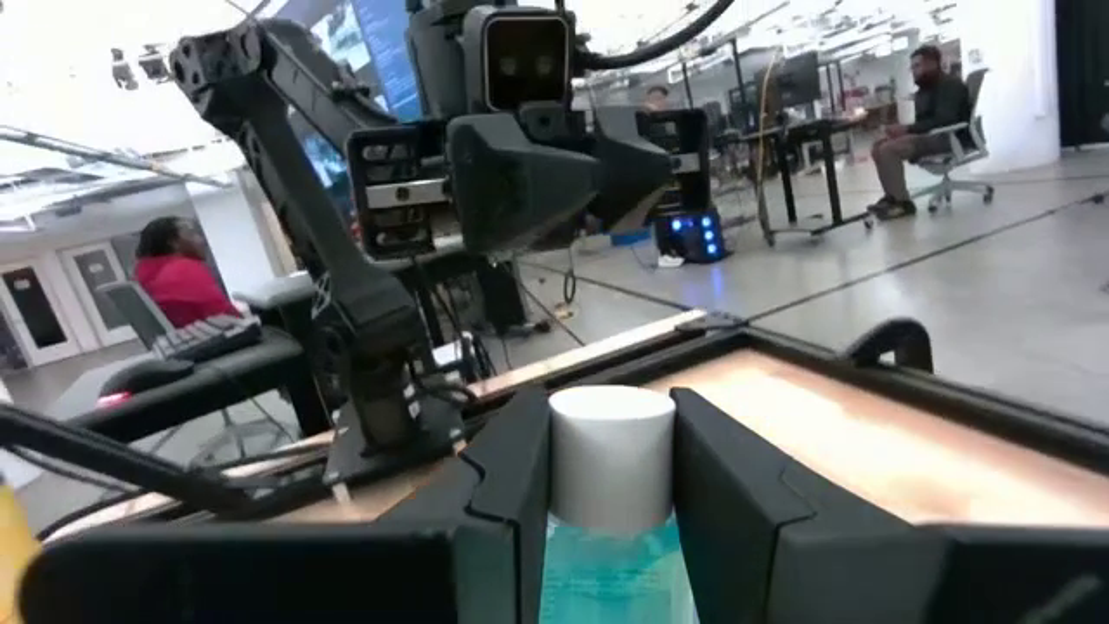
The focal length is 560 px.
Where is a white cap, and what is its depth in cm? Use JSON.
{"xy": [614, 418], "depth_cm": 8.9}
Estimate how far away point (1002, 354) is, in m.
2.243
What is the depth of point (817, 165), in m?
5.078
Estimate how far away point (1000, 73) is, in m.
4.795
